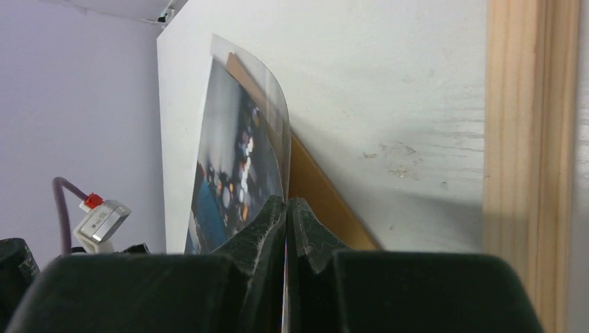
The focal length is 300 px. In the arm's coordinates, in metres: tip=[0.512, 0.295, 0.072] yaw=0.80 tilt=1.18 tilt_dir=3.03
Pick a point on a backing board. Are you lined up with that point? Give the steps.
Backing board: pixel (320, 195)
Going straight down, the gripper lands at: (364, 193)
Offset right in the image ≈ -0.036 m
Offset up in the image ≈ -0.006 m
Image right, in the arm's axes = (cos(yaw), sin(yaw)) = (cos(0.80), sin(0.80)) = (0.697, 0.717)
Image up, in the arm's axes = (-sin(yaw), cos(yaw)) = (-0.717, 0.697)
Move = offset right × image right + offset up × image up = -0.036 × (0.697, 0.717) + (-0.006) × (-0.717, 0.697) = (-0.021, -0.030) m
Target = tip + move = (0.512, 0.295) + (-0.021, -0.030) = (0.491, 0.265) m
Distance to move = √((-0.021)² + (-0.030)²) = 0.037 m
Lined up (within 0.02 m)? 0.037 ≥ 0.02, so no
